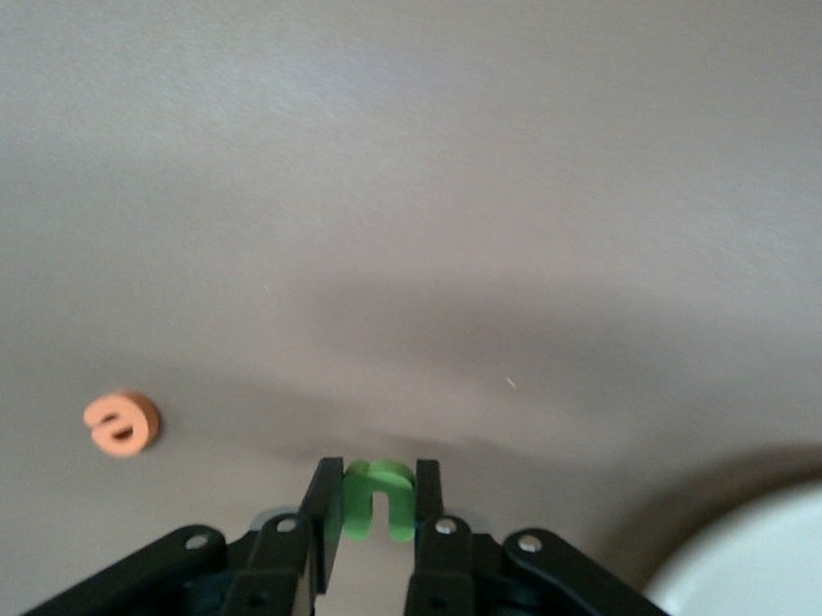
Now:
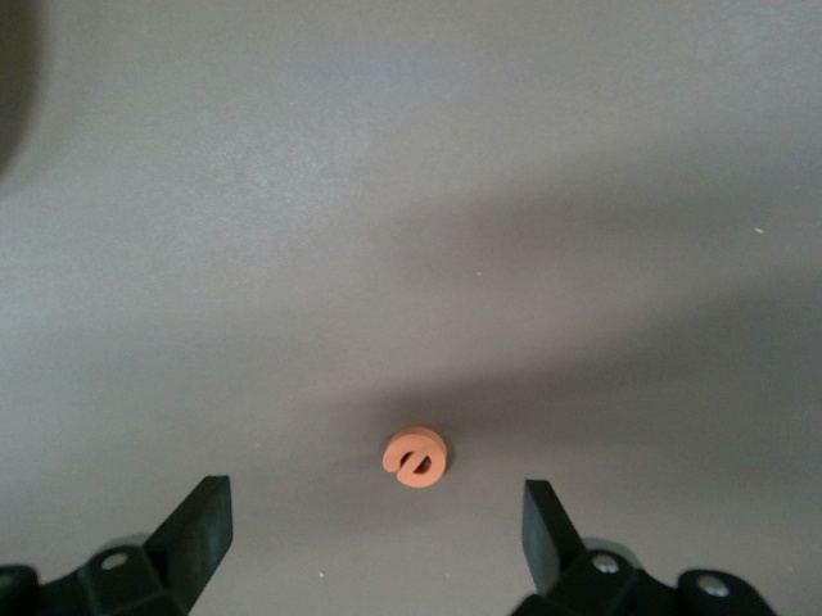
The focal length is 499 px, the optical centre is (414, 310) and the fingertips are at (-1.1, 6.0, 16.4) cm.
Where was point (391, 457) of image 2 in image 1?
[95, 410]
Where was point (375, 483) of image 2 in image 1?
[69, 428]
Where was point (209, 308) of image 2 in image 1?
out of view
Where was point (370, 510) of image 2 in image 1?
[51, 451]
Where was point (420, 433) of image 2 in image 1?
[137, 402]
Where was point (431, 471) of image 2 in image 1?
[128, 443]
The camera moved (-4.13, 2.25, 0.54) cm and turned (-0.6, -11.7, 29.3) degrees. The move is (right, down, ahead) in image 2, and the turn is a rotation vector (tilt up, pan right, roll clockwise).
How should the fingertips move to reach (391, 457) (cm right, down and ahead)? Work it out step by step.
Same point in image 1: (95, 410)
Lens distortion: small
Without the rotation = (95, 410) rotated by (0.6, 11.7, -29.3) degrees = (298, 503)
Parallax in x = 298 - 391 = -93 px
Pixels from centre = 298 - 414 = -116 px
Depth = (focal length * move right - pixels from centre * move ahead) / parallax = (499 * (-4.13) - (-116) * 0.54) / (-93) = (-2060.87 - (-62.64)) / (-93) = -1998.23 / (-93) = 21.5 cm
Right of the camera = (x - centre x) * depth / focal length = (391 - 414) * 21.5 / 499 = -1.0 cm
Down from the camera = (y - centre y) * depth / focal length = (457 - 310) * 21.5 / 499 = 6.3 cm
From the fingertips = (right, down, depth) - fingertips = (-1.0, 6.3, 21.5) - (-1.1, 6.0, 16.4) = (0.1, 0.3, 5.1) cm
If I closed now, would that point be between the fingertips? no
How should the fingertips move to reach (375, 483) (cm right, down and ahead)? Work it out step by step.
Same point in image 1: (69, 428)
Lens distortion: small
Without the rotation = (69, 428) rotated by (0.6, 11.7, -29.3) degrees = (286, 527)
Parallax in x = 286 - 375 = -89 px
Pixels from centre = 286 - 414 = -128 px
Depth = (focal length * move right - pixels from centre * move ahead) / parallax = (499 * (-4.13) - (-128) * 0.54) / (-89) = (-2060.87 - (-69.12)) / (-89) = -1991.75 / (-89) = 22.4 cm
Right of the camera = (x - centre x) * depth / focal length = (375 - 414) * 22.4 / 499 = -1.8 cm
Down from the camera = (y - centre y) * depth / focal length = (483 - 310) * 22.4 / 499 = 7.8 cm
From the fingertips = (right, down, depth) - fingertips = (-1.8, 7.8, 22.4) - (-1.1, 6.0, 16.4) = (-0.7, 1.8, 6.0) cm
If I closed now, would that point be between the fingertips? no
